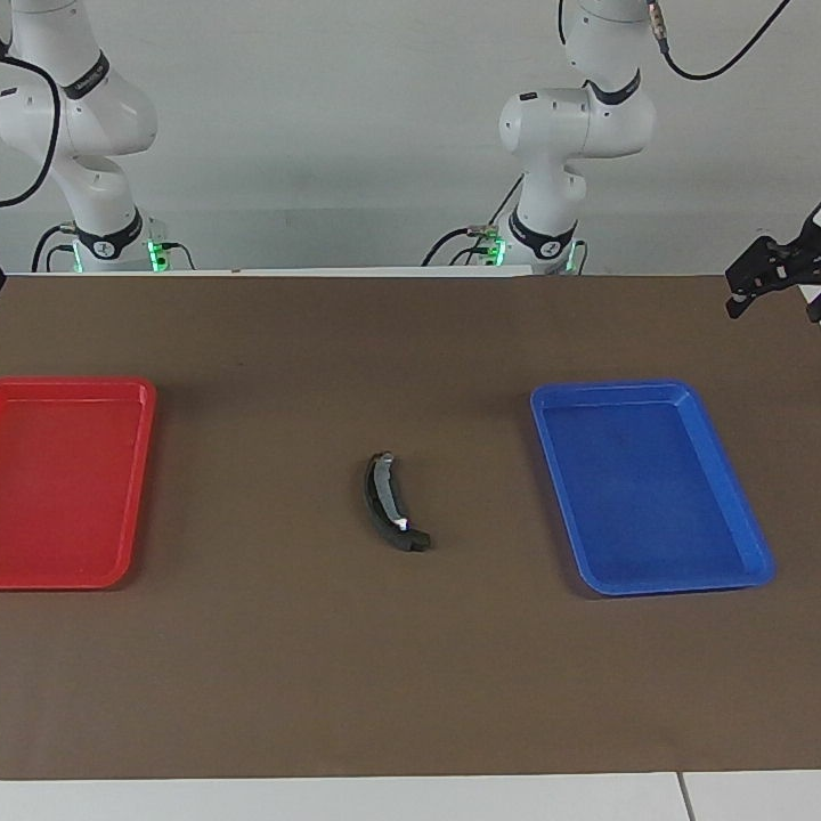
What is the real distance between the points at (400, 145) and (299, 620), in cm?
128.5
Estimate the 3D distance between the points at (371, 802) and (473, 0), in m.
1.498
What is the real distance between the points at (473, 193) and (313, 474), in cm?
116.0
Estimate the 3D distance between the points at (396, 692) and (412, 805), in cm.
12.0
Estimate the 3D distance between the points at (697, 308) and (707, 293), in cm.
6.0
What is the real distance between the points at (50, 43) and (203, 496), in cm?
67.1
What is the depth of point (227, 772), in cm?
78.7
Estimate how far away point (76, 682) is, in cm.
83.9
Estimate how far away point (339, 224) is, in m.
1.941
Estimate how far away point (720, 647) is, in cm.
87.9
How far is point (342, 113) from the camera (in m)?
1.671
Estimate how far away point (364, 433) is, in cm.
105.6
